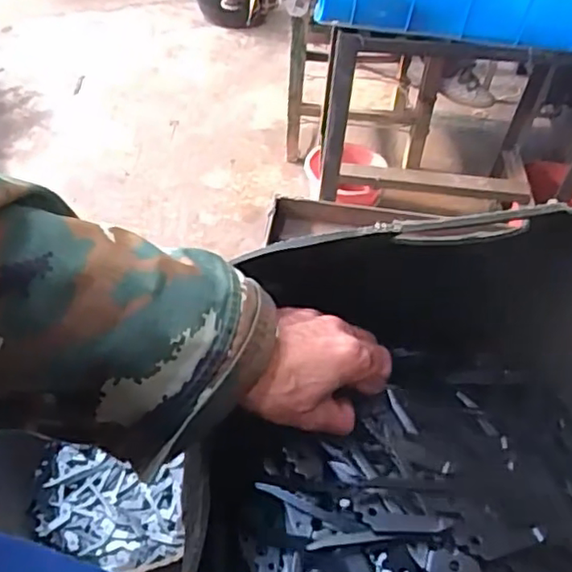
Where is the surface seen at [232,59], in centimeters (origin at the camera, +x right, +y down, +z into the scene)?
(-21.6, -90.6, 246.0)

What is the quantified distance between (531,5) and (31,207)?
1009mm

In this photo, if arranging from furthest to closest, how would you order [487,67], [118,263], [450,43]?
[487,67], [450,43], [118,263]

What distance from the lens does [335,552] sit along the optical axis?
1.334 ft

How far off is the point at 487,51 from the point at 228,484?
0.965 meters

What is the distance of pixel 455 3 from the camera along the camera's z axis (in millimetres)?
1073

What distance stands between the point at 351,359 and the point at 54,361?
0.187 metres

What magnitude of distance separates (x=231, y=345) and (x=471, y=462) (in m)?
0.210

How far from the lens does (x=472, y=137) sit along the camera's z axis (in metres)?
2.264

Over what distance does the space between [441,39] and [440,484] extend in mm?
892

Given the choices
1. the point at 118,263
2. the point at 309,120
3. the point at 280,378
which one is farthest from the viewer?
the point at 309,120

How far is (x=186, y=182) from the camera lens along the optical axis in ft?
6.447

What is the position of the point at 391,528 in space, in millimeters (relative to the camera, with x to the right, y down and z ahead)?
(66, 154, 414)

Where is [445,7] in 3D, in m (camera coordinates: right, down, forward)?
(0.278, -0.486, 1.087)

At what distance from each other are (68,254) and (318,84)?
2063mm

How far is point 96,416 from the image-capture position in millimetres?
359

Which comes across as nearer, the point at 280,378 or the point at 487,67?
the point at 280,378

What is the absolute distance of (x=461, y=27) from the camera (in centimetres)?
113.3

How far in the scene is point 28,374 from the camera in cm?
32.9

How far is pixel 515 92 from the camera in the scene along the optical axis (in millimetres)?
2334

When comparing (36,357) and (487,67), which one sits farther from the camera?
(487,67)

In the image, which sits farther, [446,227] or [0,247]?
[446,227]

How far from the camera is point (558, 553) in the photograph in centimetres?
42.5
